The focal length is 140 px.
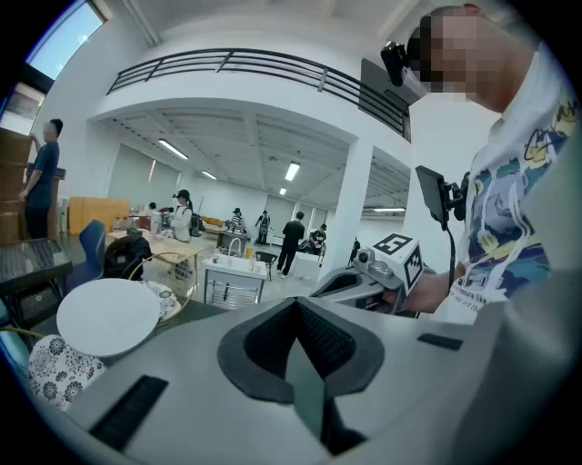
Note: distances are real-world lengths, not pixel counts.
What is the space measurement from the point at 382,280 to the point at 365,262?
45 mm

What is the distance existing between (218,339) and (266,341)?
0.031 meters

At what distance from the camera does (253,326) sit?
6.5 centimetres

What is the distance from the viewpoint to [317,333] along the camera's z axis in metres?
0.079

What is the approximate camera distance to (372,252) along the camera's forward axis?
226 millimetres

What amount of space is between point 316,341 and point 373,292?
134 millimetres

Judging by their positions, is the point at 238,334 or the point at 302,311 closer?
the point at 238,334

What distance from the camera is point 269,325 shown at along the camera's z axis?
0.246 feet

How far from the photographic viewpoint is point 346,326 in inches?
2.50

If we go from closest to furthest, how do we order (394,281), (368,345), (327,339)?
(368,345), (327,339), (394,281)

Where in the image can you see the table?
[108, 316]

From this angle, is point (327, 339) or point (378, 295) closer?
point (327, 339)

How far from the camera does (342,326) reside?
6.4 cm

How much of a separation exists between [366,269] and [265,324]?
0.205 m

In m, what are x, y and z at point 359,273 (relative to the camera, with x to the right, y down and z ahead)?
(0.116, 0.071, 0.217)

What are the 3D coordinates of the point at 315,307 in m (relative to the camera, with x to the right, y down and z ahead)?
(0.016, 0.053, 0.090)

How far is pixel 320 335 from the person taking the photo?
77 millimetres

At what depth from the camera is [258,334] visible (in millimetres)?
66
